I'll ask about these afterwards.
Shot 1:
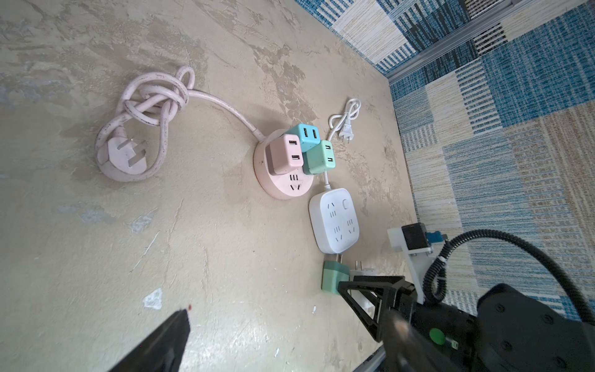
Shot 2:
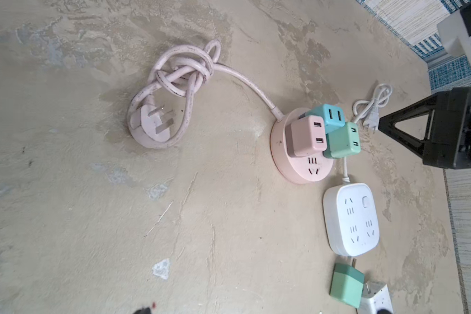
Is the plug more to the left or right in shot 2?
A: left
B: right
B

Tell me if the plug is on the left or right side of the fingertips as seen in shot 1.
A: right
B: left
B

